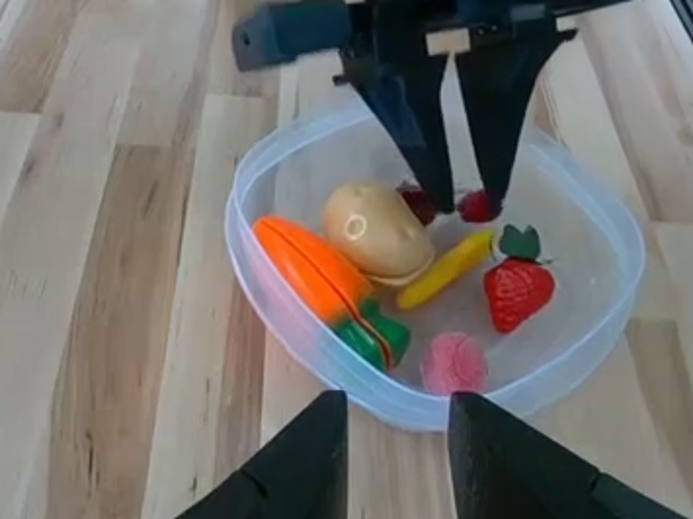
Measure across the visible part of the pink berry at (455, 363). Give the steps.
Real span ≈ 2.8 cm
Endpoints: (422, 363), (485, 363)
Span in pixels = 485 − 422 = 63 px
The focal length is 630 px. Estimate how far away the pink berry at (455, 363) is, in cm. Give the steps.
Depth = focal length × real span / span in pixels = 630 × 2.8 / 63 = 28.0 cm
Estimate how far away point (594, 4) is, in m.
0.249
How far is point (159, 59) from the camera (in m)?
0.396
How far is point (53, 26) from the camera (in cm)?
40.0
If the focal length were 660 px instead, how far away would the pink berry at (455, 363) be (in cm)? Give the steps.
Depth = focal length × real span / span in pixels = 660 × 2.8 / 63 = 29.3 cm
